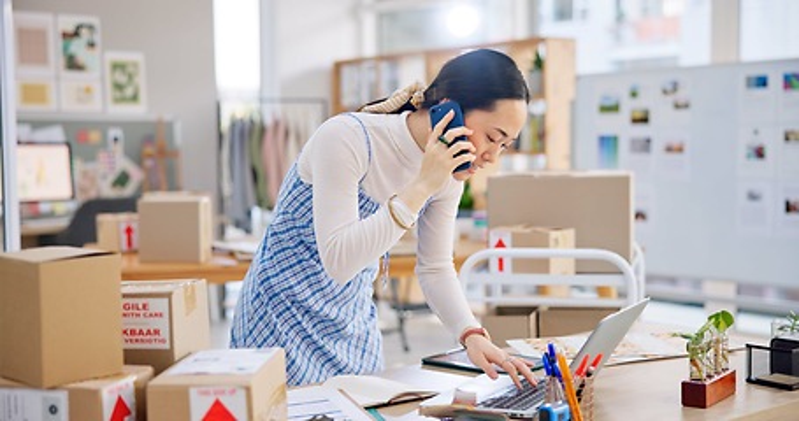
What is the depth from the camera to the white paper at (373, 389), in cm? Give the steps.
Opposite edges: (323, 383), (437, 394)
Real span across the view ≈ 20.4 cm
Span in the image = √((437 − 323)² + (394 − 383)²) = 115 px
Focal length ≈ 960 px
Depth = focal length × real span ÷ span in the image = 960 × 20.4 ÷ 115 = 170.3 cm
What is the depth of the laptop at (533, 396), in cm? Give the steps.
Opposite edges: (478, 395), (649, 301)
Real span across the view ≈ 32.8 cm
Span in the image = √((649 − 478)² + (395 − 301)²) = 195 px
Depth = focal length × real span ÷ span in the image = 960 × 32.8 ÷ 195 = 161.5 cm
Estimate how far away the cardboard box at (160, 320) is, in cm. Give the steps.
Opposite edges: (159, 279), (159, 372)
Real span across the view ≈ 13.4 cm
Span in the image = 372 − 279 = 93 px
Depth = focal length × real span ÷ span in the image = 960 × 13.4 ÷ 93 = 138.3 cm
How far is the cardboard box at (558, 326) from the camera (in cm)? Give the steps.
Opposite edges: (487, 331), (619, 308)
Real span across the view ≈ 38.4 cm
Span in the image = √((619 − 487)² + (331 − 308)²) = 134 px
Depth = focal length × real span ÷ span in the image = 960 × 38.4 ÷ 134 = 275.1 cm
